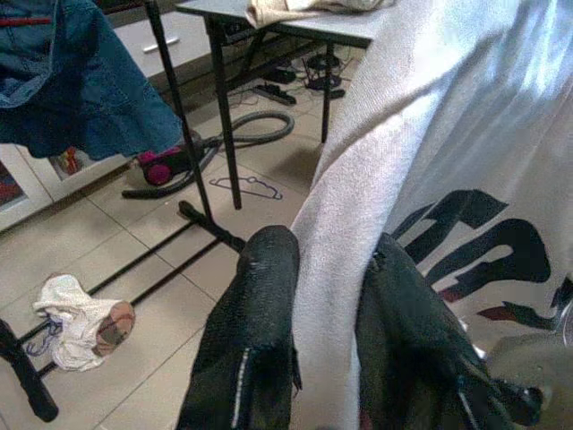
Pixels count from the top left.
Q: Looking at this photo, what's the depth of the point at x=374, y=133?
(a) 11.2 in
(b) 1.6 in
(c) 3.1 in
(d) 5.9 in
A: (c) 3.1 in
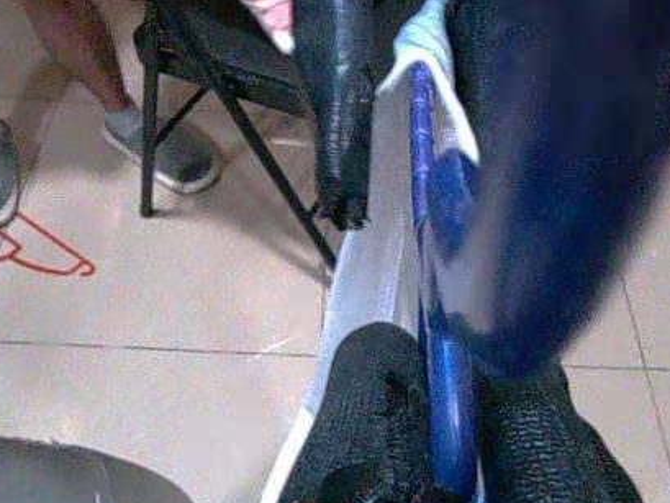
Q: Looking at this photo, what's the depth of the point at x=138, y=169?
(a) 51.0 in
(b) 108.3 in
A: (a) 51.0 in
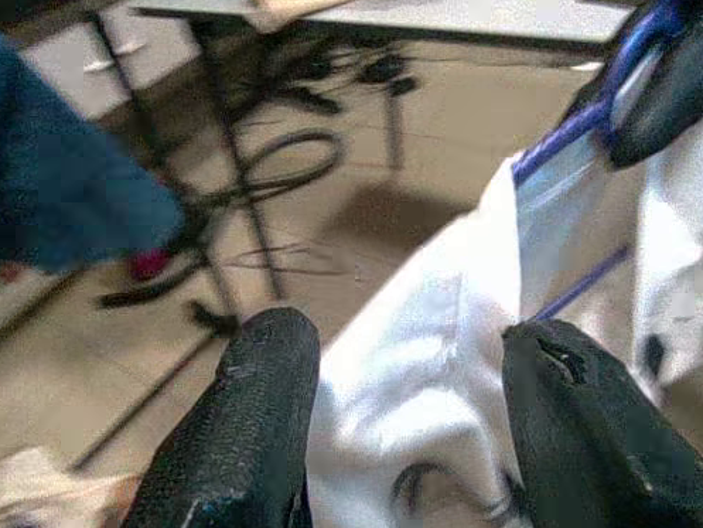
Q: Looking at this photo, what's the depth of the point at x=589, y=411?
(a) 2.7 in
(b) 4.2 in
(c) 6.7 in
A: (a) 2.7 in
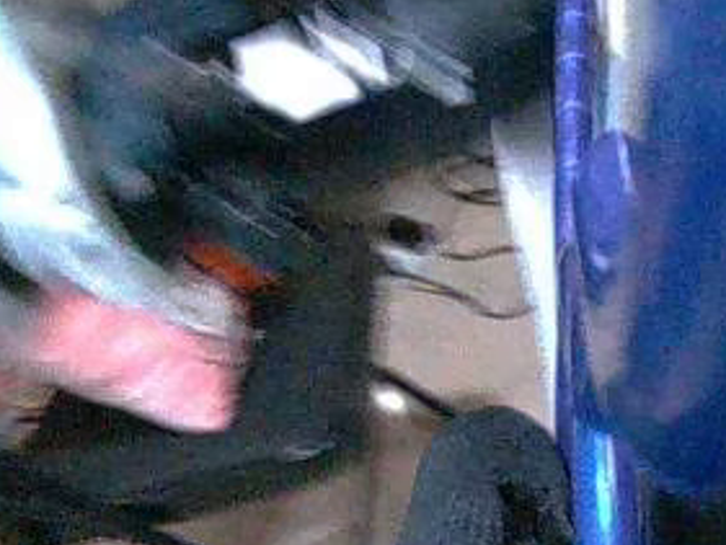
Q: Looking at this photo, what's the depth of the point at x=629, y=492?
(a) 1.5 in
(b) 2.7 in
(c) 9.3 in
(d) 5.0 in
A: (b) 2.7 in
